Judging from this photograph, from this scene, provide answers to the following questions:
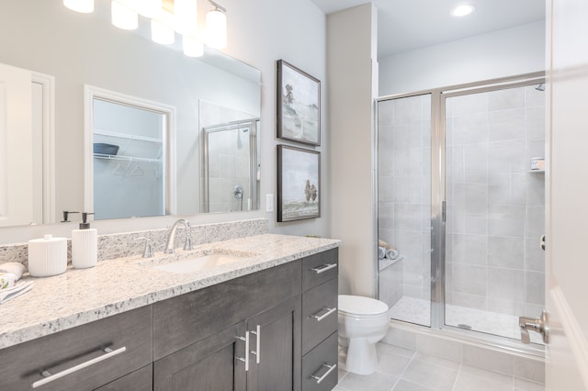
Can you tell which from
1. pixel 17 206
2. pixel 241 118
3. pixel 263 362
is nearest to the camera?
pixel 17 206

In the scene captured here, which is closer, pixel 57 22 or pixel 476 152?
pixel 57 22

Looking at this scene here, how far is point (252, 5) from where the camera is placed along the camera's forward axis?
6.69ft

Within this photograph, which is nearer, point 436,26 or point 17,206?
point 17,206

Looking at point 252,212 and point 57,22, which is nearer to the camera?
point 57,22

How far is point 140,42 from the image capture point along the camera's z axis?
1429mm

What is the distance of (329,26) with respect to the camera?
2.79 m

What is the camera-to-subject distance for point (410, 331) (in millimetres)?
2482

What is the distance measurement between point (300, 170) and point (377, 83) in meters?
1.02

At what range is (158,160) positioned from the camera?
4.86ft

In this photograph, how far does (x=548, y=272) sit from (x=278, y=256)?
3.04ft

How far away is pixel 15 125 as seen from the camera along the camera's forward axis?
41.5 inches

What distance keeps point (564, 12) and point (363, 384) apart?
6.81 ft

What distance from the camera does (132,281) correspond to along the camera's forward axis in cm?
98

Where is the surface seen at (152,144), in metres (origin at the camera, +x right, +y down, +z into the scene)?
(-0.62, -0.23, 1.46)

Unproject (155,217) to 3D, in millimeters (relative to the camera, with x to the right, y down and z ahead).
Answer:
(-623, 97, 1490)

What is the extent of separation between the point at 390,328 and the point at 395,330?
0.04 meters

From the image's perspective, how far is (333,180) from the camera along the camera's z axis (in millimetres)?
2801

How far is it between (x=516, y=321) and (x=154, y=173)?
288 cm

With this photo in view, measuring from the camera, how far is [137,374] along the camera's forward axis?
33.4 inches

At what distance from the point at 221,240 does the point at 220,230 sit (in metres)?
0.05

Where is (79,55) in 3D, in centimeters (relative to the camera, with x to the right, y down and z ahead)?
(-79, -52, 122)

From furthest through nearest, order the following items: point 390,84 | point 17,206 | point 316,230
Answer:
point 390,84, point 316,230, point 17,206
